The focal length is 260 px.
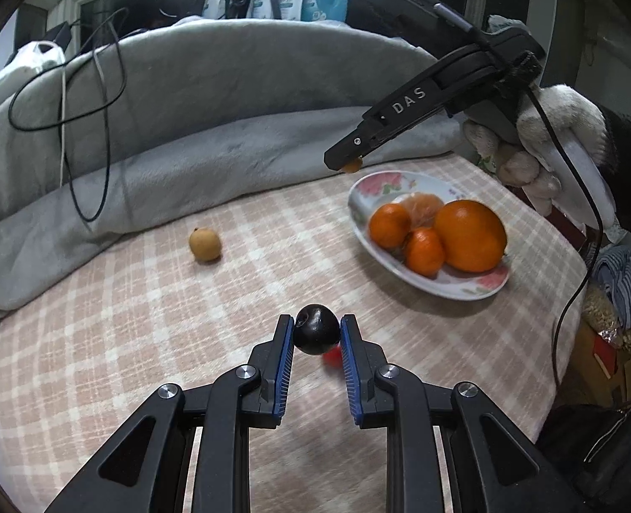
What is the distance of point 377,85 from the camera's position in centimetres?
32.3

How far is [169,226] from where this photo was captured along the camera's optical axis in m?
0.235

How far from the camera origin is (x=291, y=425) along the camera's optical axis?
0.132m

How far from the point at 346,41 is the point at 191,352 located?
0.379m

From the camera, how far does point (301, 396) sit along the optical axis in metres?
0.146

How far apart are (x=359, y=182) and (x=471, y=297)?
6.09 inches

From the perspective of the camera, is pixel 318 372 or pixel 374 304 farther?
pixel 374 304

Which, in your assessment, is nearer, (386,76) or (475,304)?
(475,304)

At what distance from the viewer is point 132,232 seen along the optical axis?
223mm

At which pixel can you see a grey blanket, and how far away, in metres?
[221, 136], 0.240 metres

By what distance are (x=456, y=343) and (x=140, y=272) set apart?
27.5 centimetres

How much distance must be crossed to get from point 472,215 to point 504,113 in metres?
0.095

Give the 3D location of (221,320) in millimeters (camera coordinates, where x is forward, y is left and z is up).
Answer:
(177, 69, -47)

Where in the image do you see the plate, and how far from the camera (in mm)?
[367, 191], 259 mm

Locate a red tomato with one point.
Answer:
(332, 356)

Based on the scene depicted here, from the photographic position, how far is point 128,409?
0.386 ft

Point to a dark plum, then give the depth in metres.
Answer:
(316, 329), 0.118 metres

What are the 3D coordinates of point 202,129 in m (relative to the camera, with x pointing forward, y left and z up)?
(0.246, 0.126, 0.142)

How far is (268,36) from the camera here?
0.204 m

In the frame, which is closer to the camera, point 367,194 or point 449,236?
point 449,236

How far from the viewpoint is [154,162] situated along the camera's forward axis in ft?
0.675
